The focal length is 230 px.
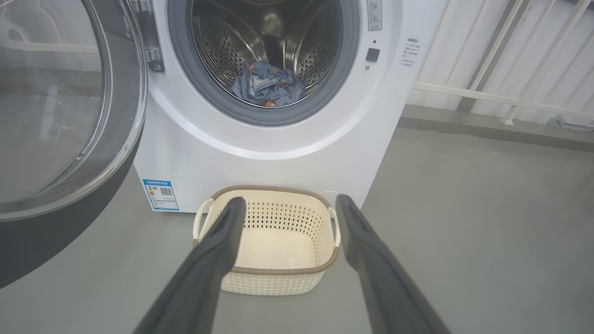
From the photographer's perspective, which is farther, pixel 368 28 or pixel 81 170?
pixel 368 28

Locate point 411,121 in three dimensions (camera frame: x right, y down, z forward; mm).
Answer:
(683, -245, 1324)

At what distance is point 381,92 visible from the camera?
0.424 metres

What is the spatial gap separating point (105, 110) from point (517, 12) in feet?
5.905

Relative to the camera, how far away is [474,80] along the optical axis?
1.303 meters

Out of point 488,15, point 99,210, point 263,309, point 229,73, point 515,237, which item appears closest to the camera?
point 99,210

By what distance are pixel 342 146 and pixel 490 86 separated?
144.5cm

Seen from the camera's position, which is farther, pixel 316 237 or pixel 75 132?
pixel 316 237

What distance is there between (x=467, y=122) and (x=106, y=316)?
1.802 m

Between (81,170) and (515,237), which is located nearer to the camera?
(81,170)

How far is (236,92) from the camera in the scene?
21.20 inches

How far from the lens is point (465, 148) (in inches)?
46.78

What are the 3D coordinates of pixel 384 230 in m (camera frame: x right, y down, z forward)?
(0.255, 0.196, 0.649)

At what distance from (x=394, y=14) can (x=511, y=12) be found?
1.333m

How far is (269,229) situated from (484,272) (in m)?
0.573

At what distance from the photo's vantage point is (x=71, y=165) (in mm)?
250

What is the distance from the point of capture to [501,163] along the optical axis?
1.081 metres

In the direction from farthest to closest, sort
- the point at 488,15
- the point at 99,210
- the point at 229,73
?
1. the point at 488,15
2. the point at 229,73
3. the point at 99,210

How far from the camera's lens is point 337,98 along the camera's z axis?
448 millimetres

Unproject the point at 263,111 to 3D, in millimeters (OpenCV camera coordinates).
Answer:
(-68, -106, 469)

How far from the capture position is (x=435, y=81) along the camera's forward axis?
4.268 ft

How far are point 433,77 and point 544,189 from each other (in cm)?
76.6

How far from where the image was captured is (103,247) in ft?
1.668
